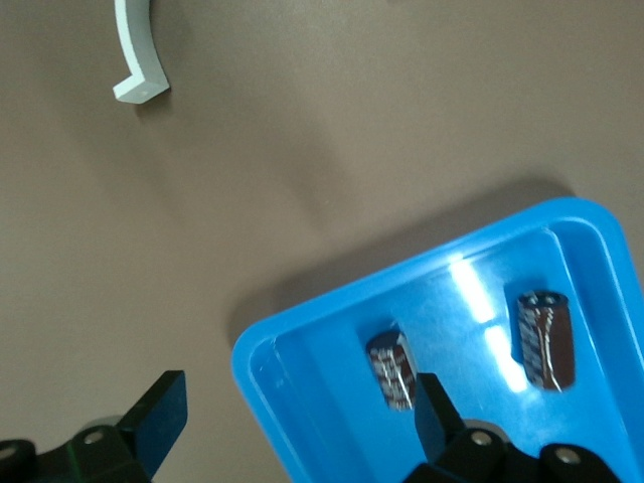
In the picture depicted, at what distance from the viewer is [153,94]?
251 millimetres

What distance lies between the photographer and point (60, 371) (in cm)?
31.4

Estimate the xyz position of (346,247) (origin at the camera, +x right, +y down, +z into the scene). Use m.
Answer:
(0.015, 0.001, 0.274)

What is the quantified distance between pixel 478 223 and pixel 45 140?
30.5 cm

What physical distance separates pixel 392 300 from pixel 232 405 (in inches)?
6.05

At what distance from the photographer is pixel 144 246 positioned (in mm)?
284

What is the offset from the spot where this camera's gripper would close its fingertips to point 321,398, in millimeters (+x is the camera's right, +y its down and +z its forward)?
(7, 56, 137)

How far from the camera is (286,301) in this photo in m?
0.286

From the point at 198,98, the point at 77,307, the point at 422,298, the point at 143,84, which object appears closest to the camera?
the point at 143,84

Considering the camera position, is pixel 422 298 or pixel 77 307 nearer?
pixel 422 298

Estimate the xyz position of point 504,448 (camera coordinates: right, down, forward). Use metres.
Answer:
(0.047, 0.053, 0.101)

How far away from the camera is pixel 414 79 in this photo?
0.245 metres

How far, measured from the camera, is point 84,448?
100 millimetres

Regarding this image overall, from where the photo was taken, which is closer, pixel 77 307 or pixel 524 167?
pixel 524 167

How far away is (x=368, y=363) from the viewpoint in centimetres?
29.1

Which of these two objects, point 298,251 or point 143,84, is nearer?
point 143,84

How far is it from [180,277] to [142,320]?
0.049 metres

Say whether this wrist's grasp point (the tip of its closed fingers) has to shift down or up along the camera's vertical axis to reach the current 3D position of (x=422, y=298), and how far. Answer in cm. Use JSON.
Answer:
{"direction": "up", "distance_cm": 2.5}

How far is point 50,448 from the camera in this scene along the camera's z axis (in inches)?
13.11

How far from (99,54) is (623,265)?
0.356 m

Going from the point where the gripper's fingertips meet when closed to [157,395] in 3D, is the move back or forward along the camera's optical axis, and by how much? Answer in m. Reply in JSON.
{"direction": "back", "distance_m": 0.036}

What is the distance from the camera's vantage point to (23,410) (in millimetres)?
325

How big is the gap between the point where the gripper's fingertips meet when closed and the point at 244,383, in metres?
0.120

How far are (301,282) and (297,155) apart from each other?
3.51 inches

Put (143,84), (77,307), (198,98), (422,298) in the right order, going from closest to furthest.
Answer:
(143,84) → (198,98) → (422,298) → (77,307)

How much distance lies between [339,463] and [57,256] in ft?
0.890

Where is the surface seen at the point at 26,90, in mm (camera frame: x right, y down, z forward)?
(-203, -106, 263)
